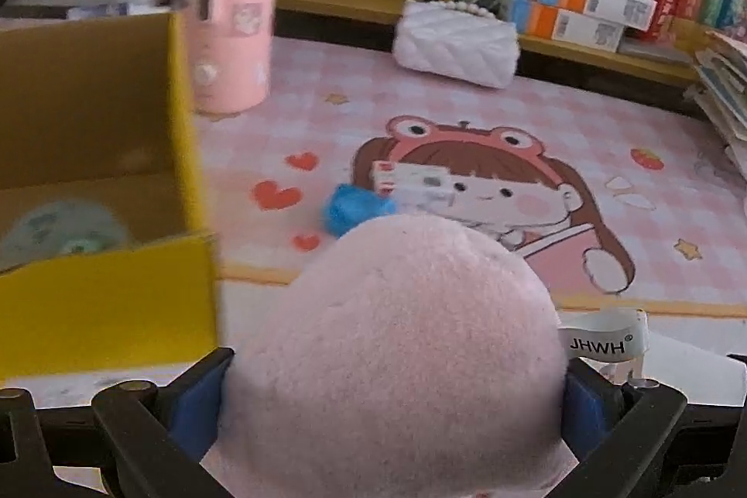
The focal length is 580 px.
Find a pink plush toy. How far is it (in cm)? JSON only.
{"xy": [396, 346], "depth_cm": 11.1}
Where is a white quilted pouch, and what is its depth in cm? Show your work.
Pixel: (454, 46)
Edge pixels: (395, 26), (519, 55)
Size in the image = sqrt((519 - 395)^2 + (55 - 26)^2) = 127 px
Actual size: about 12.5 cm
Depth = focal length * actual size / size in the image = 580 * 12.5 / 127 = 57.1 cm
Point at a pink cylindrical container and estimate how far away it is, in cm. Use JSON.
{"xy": [229, 8], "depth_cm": 40.3}
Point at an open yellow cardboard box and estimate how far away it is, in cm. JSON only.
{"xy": [4, 293], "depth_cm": 15.4}
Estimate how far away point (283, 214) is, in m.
0.373
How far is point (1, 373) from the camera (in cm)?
17.3
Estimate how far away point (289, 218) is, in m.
0.370
